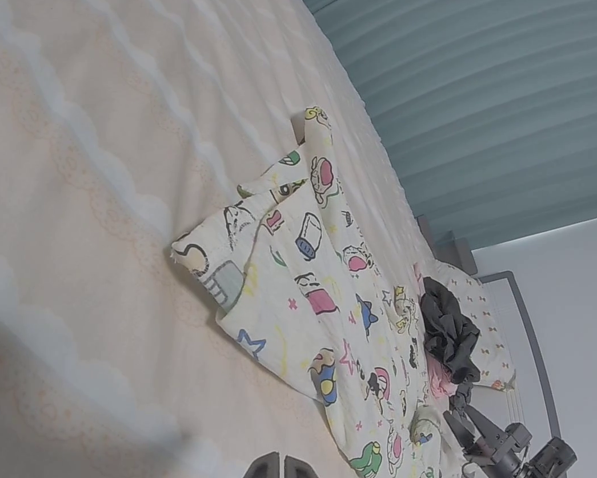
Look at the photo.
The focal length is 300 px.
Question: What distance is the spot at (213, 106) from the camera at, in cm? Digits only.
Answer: 23

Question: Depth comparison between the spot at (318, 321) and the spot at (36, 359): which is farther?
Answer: spot at (318, 321)

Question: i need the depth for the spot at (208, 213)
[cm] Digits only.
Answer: 18

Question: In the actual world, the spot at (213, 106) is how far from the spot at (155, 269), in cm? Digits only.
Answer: 16

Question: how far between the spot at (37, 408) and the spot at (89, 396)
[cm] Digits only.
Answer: 2

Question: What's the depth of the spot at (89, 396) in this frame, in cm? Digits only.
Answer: 8

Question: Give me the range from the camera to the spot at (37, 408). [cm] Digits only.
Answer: 7

